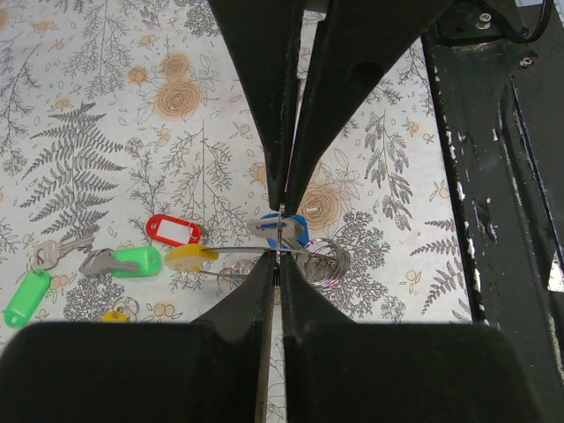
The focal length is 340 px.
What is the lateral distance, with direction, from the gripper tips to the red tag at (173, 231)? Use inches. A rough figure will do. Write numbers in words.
Three inches left.
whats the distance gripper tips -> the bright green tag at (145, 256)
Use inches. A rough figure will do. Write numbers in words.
Six inches.
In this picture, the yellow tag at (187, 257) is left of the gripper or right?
Left.
